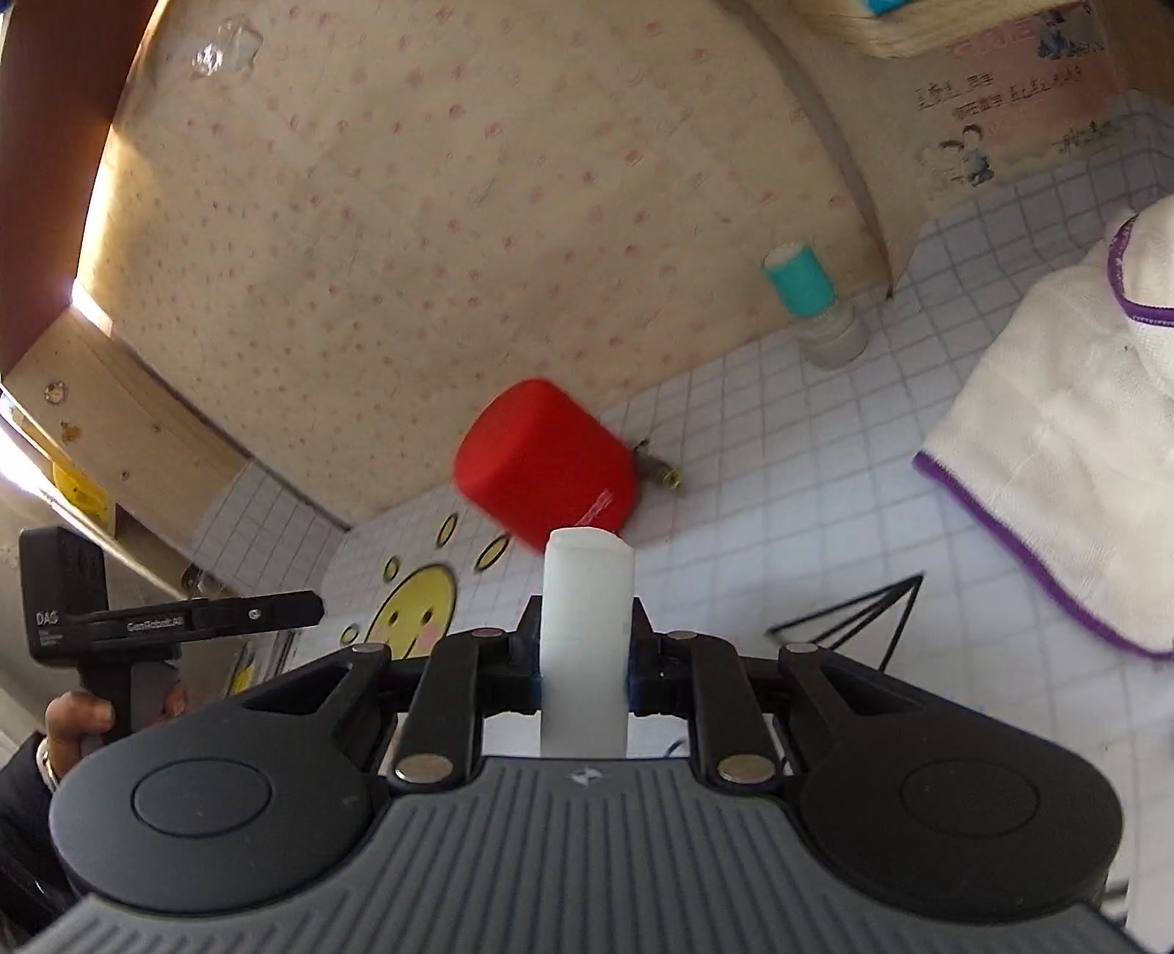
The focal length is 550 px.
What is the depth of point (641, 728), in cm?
19.9
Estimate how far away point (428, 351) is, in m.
0.373
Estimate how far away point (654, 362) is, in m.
0.351
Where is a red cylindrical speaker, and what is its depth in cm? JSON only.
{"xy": [536, 461], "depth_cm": 25.6}
